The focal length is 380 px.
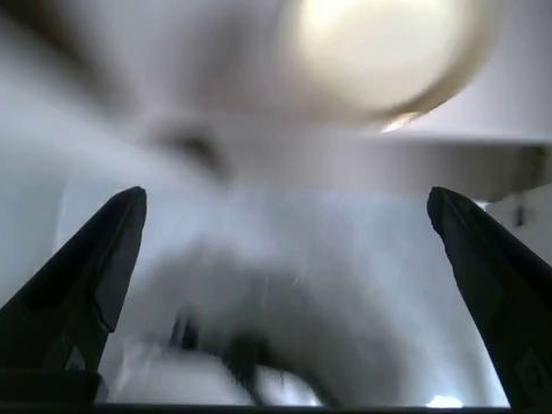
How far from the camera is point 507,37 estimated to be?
0.292m

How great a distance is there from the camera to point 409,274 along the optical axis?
670 mm

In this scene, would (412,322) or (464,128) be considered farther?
(412,322)

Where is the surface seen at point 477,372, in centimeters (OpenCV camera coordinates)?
(33.8, 27.7, 63.8)

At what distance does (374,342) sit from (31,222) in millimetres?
704

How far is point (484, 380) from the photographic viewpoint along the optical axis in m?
0.636

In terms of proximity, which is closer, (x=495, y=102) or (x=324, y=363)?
(x=495, y=102)

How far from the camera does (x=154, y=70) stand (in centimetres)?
33.4

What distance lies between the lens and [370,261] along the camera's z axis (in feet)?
2.247

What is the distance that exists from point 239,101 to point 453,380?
1.974 ft

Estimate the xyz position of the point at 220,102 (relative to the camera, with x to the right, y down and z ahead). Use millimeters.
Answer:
(-49, -92, 327)

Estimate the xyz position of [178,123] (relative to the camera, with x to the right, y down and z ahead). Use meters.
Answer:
(-0.089, -0.076, 0.339)

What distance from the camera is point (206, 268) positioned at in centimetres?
74.4

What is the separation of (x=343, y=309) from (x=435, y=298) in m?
0.159

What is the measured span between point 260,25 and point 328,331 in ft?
1.777

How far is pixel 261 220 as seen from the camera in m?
0.731

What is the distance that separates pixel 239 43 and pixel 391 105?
14.1 cm

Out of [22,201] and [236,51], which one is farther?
[22,201]

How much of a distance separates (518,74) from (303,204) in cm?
45.9

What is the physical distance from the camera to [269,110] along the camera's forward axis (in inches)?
12.59

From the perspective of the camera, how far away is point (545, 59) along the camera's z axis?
0.284 m
